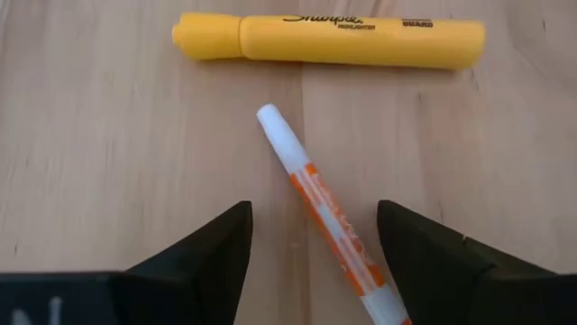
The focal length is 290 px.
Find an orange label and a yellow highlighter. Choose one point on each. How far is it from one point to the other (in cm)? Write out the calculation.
Orange label: at (315, 195), depth ≈ 10.4 cm
Yellow highlighter: at (329, 41), depth ≈ 10.8 cm
Gap across the image ≈ 5.7 cm
Depth gap = 10.8 - 10.4 = 0.4 cm
Straight-line distance = √(gap across the image² + depth gap²) = √(5.7² + 0.4²) = 5.7 cm
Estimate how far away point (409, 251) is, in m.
0.084
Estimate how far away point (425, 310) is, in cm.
7.6
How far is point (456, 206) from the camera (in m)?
0.109
